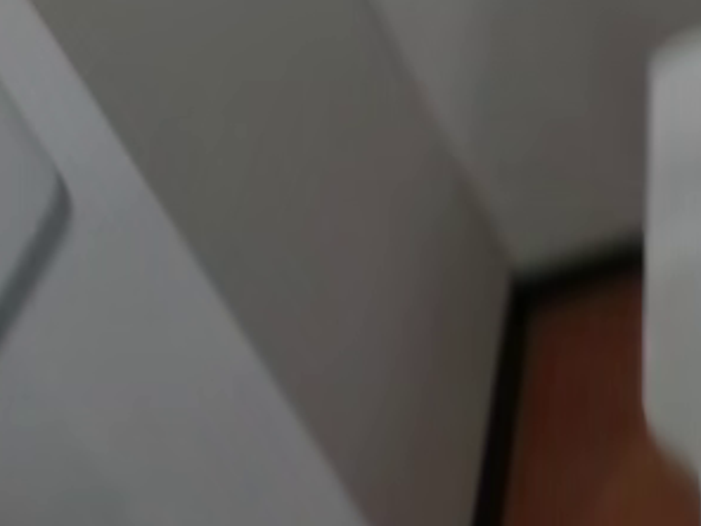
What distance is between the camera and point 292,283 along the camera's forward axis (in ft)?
5.240

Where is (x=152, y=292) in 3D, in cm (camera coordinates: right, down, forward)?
(-19.4, 2.9, 145.6)

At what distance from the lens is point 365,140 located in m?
1.879

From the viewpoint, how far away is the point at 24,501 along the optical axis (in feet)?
5.390

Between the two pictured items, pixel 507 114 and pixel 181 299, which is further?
pixel 507 114

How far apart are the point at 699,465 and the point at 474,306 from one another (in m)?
1.494

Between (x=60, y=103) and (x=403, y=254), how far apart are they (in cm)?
64.1

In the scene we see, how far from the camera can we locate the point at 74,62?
1354 mm

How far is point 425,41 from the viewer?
6.710ft

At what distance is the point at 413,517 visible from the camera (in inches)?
66.25

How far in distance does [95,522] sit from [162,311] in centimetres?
31.2

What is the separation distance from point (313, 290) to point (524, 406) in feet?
1.745

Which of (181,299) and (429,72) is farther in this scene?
(429,72)

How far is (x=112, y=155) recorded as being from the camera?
4.499 feet

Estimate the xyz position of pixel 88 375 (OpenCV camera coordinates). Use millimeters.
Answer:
(-266, 115, 1526)

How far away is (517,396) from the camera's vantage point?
2066 mm

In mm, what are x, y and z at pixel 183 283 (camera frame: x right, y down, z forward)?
(-163, 19, 1445)

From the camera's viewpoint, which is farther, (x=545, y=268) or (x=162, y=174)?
(x=545, y=268)

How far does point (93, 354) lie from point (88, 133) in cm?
25.9

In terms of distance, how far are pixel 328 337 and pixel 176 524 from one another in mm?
262

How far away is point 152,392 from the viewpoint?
1530 mm
